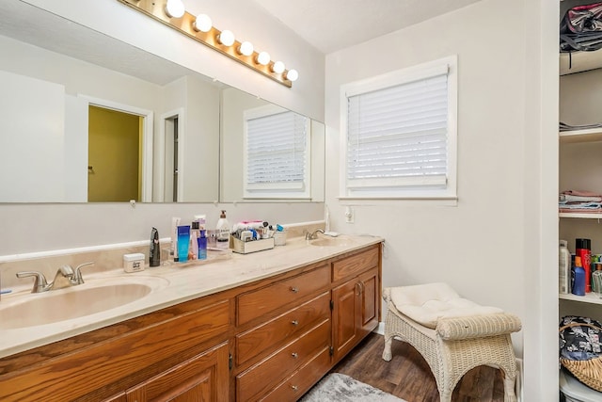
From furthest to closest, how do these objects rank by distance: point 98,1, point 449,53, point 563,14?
point 449,53 > point 563,14 > point 98,1

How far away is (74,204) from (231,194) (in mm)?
833

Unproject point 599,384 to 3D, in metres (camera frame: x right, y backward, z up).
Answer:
(1.29, -1.24, -0.79)

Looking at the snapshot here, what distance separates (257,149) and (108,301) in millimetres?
1315

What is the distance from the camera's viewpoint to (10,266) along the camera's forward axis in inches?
39.6

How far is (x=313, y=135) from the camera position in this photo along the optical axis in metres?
2.56

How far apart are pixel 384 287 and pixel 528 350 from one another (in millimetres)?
1020

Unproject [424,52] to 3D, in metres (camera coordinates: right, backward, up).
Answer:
(0.94, -2.17, 1.13)

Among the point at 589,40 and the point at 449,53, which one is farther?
the point at 449,53

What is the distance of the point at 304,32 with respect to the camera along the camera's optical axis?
231 centimetres

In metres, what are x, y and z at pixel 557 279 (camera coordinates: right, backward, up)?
(1.21, -1.34, -0.37)

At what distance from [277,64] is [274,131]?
48 cm

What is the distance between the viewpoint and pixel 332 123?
264 cm

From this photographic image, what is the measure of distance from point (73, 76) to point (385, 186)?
2.05 m

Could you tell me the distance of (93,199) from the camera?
1.25m

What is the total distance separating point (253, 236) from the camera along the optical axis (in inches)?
68.1

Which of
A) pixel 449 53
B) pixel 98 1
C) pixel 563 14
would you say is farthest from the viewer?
pixel 449 53

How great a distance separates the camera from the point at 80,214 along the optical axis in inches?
47.4

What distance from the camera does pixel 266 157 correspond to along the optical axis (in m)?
2.16

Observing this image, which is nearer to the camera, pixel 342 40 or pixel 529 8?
pixel 529 8

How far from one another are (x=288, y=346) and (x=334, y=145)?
179 cm

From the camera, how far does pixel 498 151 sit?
1.90 m
